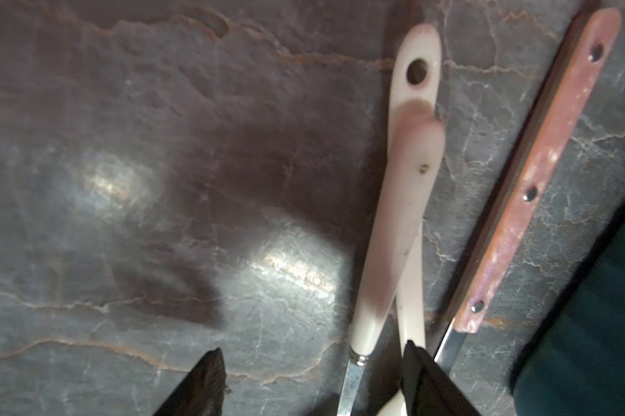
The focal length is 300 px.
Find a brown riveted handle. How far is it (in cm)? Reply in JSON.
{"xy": [588, 40], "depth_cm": 9.3}
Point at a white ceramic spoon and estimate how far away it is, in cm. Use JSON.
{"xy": [410, 96], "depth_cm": 8.6}
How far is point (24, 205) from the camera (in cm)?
7.8
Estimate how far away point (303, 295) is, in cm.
11.1
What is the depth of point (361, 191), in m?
0.10
